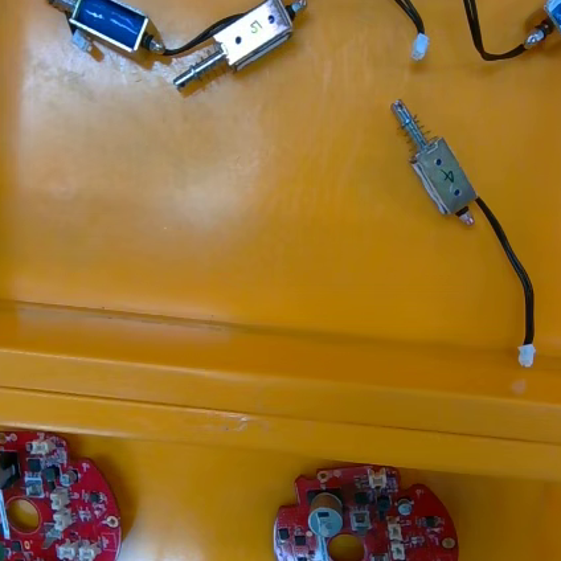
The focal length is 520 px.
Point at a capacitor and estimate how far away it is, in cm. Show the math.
Pixel: (327, 514)
Opposite edges: (325, 492), (325, 537)
Size in pixels = 537 - 492 = 45 px
Real size ~ 2.1 cm
Distance from the camera = focal length * real size / size in pixels = 520 * 2.1 / 45 = 24.3 cm
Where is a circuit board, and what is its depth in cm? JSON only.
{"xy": [390, 529], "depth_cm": 25.5}
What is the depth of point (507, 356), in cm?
24.2
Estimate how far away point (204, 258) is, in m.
0.24
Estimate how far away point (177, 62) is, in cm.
22.3
